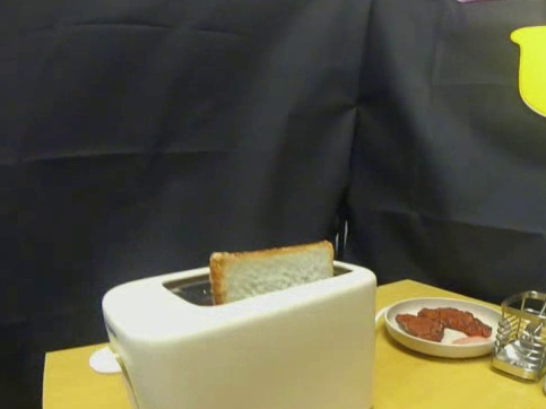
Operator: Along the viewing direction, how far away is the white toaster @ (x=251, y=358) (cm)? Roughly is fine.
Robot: 21 cm
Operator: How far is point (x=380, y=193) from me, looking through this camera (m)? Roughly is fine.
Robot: 0.91 m
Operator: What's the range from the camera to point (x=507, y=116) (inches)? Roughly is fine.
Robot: 26 in
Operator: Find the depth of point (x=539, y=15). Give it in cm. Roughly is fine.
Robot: 60 cm
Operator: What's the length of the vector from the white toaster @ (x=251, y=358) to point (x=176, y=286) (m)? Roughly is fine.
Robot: 0.09 m
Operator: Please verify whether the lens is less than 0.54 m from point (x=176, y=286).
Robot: yes
